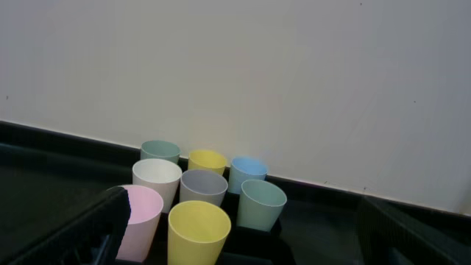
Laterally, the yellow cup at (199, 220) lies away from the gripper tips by five centimetres left.
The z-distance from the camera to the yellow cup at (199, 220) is thirty-two centimetres.
